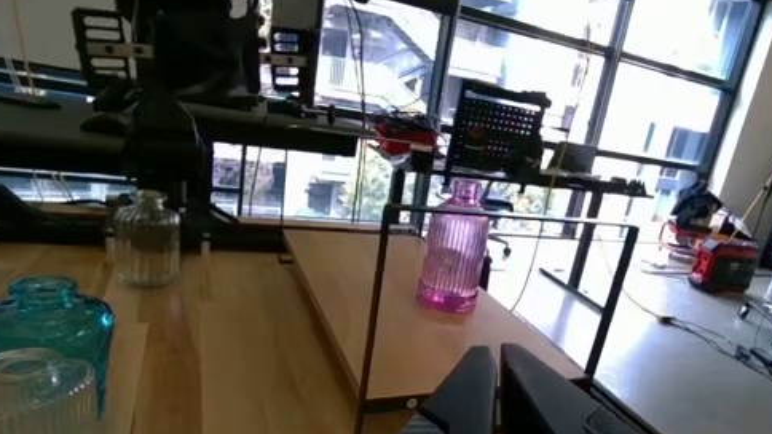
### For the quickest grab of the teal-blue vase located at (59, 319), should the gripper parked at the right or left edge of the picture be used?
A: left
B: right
A

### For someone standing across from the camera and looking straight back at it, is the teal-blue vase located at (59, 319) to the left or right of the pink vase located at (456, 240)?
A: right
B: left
A

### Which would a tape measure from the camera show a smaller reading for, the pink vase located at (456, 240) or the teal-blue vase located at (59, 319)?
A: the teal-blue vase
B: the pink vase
A

